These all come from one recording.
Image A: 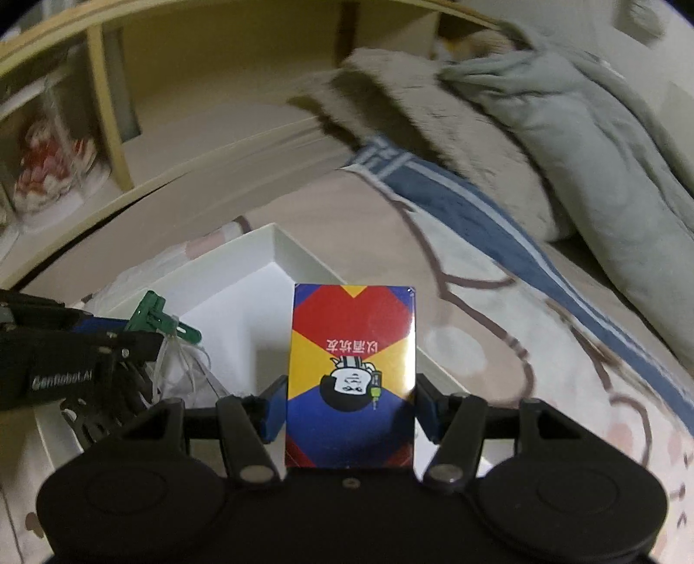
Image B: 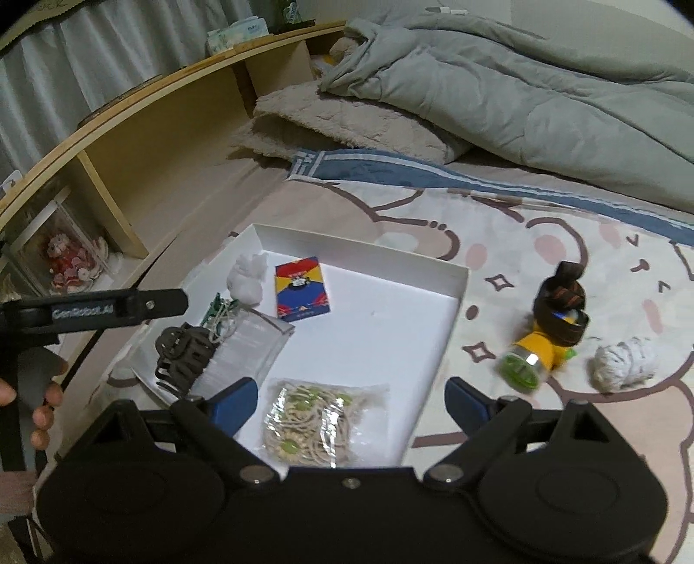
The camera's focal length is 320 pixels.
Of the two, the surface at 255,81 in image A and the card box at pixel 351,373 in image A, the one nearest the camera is the card box at pixel 351,373 in image A.
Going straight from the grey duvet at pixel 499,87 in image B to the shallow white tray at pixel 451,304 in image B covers 0.472 m.
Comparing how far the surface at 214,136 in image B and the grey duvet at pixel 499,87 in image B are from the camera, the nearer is the grey duvet at pixel 499,87 in image B.
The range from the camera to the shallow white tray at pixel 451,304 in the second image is 0.361 m.
